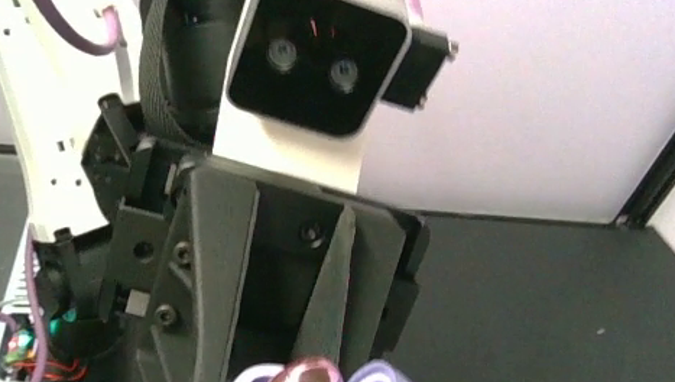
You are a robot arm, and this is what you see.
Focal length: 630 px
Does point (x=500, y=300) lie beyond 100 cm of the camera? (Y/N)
N
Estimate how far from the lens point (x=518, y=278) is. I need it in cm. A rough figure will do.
Approx. 79 cm
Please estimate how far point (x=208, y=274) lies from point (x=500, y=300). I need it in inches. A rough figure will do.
Approx. 25 in
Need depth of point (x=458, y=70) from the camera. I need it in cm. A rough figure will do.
Approx. 81 cm
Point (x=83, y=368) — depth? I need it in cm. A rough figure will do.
Approx. 50 cm
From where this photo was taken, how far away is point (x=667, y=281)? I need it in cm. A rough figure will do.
Approx. 86 cm
